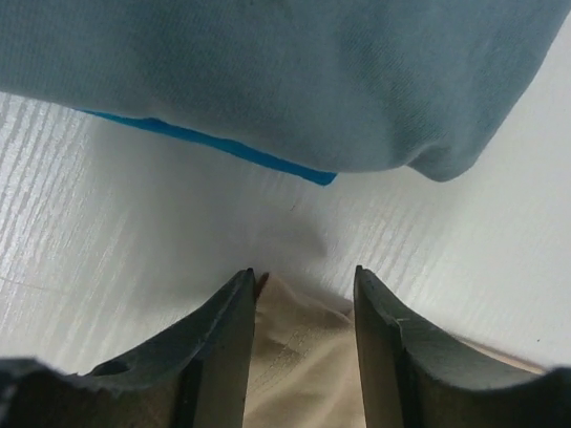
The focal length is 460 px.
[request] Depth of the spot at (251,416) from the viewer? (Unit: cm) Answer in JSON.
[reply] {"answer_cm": 16.7}
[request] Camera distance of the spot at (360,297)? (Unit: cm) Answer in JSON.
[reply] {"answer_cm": 12.1}
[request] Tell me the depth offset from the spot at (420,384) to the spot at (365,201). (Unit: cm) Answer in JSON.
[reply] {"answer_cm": 9.4}
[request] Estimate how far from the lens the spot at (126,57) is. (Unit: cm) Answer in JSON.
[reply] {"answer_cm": 8.1}
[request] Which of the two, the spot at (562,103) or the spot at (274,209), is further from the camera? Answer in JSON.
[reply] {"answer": "spot at (562,103)"}
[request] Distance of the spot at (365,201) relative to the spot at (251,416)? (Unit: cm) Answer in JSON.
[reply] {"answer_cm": 9.0}
